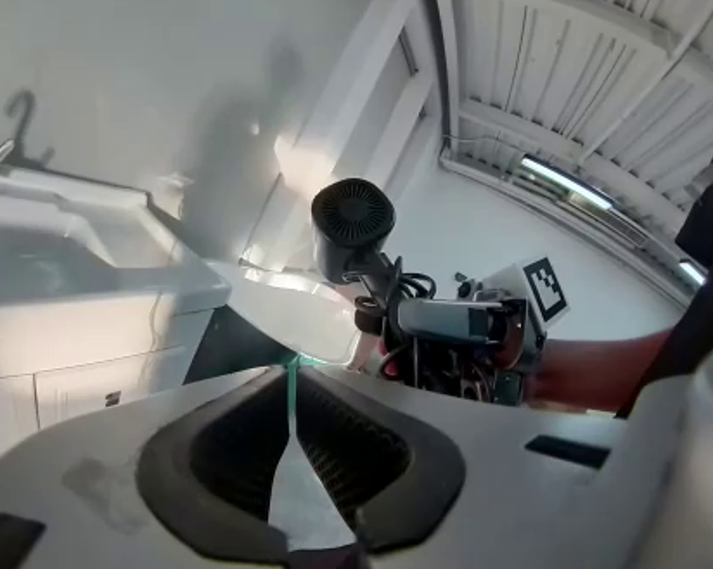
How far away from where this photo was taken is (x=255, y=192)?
4.068 ft

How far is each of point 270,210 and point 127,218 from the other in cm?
92.8

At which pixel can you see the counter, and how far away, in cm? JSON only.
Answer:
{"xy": [161, 239], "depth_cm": 53.5}

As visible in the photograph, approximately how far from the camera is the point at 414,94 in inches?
78.26

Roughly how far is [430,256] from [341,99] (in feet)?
10.12

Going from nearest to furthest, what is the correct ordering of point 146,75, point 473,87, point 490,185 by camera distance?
point 146,75 → point 473,87 → point 490,185

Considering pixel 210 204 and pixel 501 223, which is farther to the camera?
pixel 501 223

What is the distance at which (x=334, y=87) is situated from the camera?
119.5cm

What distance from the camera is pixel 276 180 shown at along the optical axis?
52.52 inches

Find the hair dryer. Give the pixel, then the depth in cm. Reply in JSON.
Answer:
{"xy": [353, 222], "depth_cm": 22.2}

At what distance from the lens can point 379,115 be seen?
1876mm

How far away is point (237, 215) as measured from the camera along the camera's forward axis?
4.006ft

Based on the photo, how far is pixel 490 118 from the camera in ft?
8.07

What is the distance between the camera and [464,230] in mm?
3904

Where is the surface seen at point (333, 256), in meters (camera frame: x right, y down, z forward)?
(-0.021, -0.025, 0.237)

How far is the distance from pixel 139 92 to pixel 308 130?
0.93 metres

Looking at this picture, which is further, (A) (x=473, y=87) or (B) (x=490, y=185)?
(B) (x=490, y=185)

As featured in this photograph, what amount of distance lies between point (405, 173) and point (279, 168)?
1.92m

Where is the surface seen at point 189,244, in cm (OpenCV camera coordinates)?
(-76.8, -16.9, 103.6)
